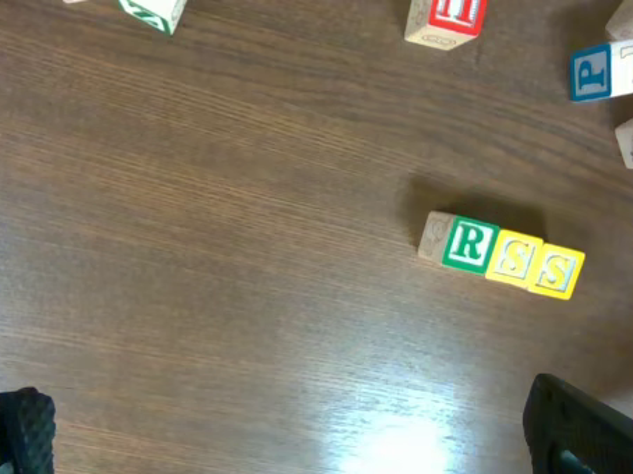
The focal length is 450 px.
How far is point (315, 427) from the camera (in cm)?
30.4
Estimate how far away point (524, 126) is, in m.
0.28
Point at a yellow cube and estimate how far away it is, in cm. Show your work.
Pixel: (561, 260)
Edge pixels: (550, 295), (563, 248)
Apparent span = sqrt((563 - 550)**2 + (295 - 248)**2) = 49 px
True span ~ 2.9 cm
Distance = focal length * true span / apparent span = 450 * 2.9 / 49 = 26.6 cm
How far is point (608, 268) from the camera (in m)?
0.31
